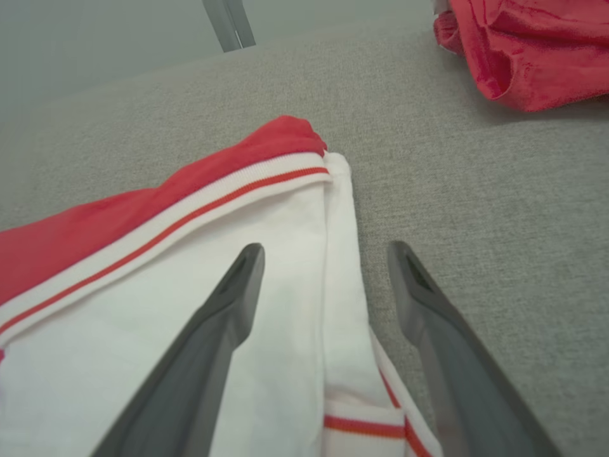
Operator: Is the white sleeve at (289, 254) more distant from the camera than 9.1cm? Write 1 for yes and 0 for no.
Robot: 1
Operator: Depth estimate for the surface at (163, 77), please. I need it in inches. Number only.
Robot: 13.4
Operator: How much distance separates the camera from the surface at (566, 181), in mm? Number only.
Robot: 138
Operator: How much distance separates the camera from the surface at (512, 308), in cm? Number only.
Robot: 11.3
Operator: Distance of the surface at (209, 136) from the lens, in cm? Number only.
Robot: 22.5
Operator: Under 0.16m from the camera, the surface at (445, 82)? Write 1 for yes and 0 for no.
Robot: 0
